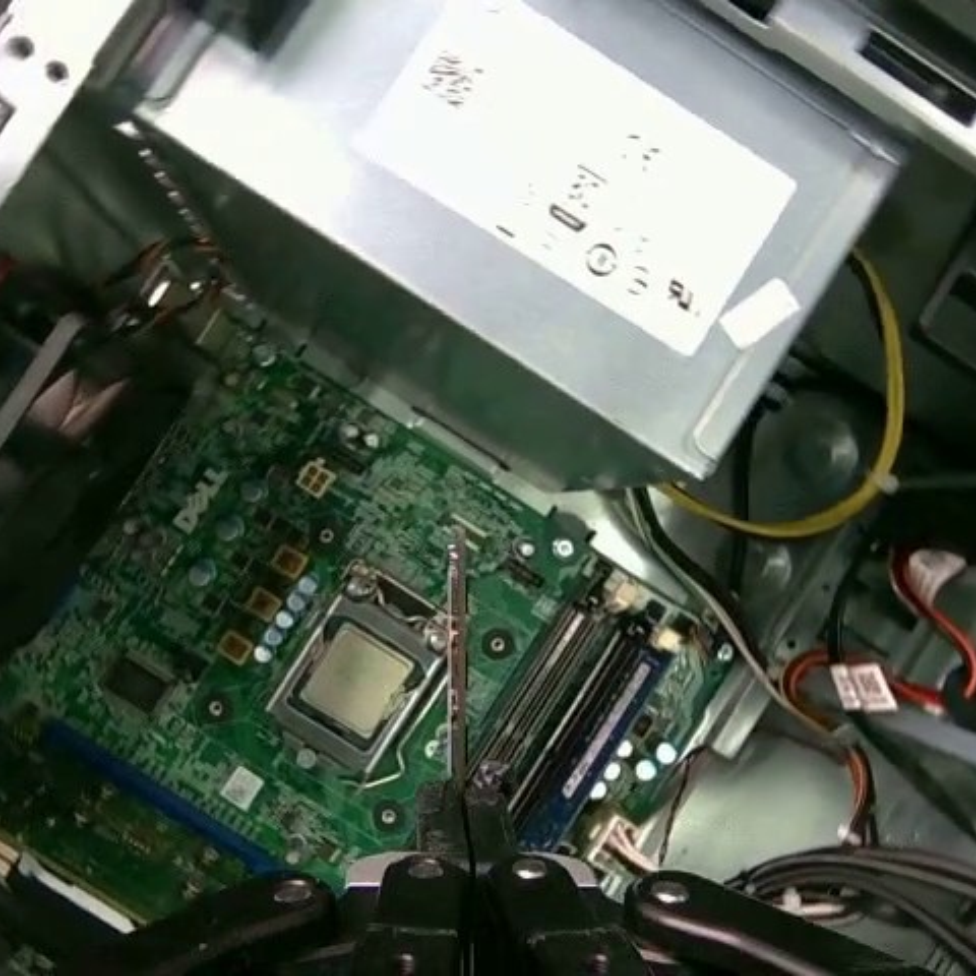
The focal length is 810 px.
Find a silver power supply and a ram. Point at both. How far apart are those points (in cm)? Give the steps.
Silver power supply: at (515, 184), depth ≈ 16.1 cm
Ram: at (600, 722), depth ≈ 29.0 cm
Difference in the image plane ≈ 15.1 cm
Depth difference = 29.0 - 16.1 = 12.9 cm
Straight-line distance = sqrt(difference in the image plane^2 + depth difference^2) = sqrt(15.1^2 + 12.9^2) = 19.9 cm
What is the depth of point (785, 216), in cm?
16.3
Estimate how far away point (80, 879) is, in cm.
22.5
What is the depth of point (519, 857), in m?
0.12
